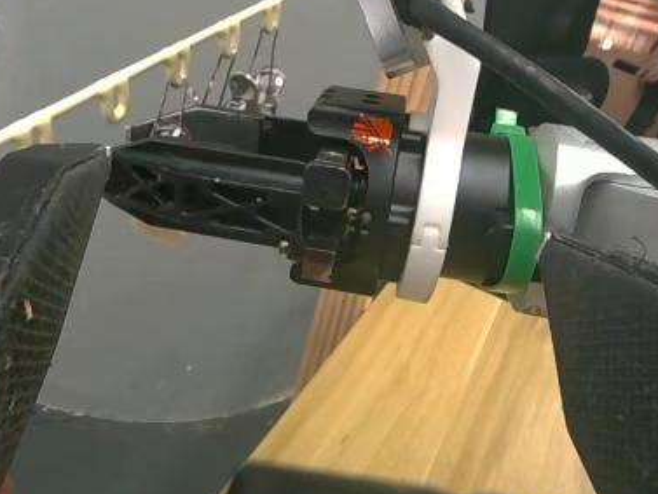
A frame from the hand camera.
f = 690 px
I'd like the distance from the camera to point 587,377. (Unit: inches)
I'd say 3.8 in.
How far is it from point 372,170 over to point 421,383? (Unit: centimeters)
37.2 cm
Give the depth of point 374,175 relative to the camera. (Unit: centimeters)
Looks like 19.2 cm.
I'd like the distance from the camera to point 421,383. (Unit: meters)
0.539 m from the camera.
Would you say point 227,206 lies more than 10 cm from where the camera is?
yes
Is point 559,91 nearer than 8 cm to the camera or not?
no
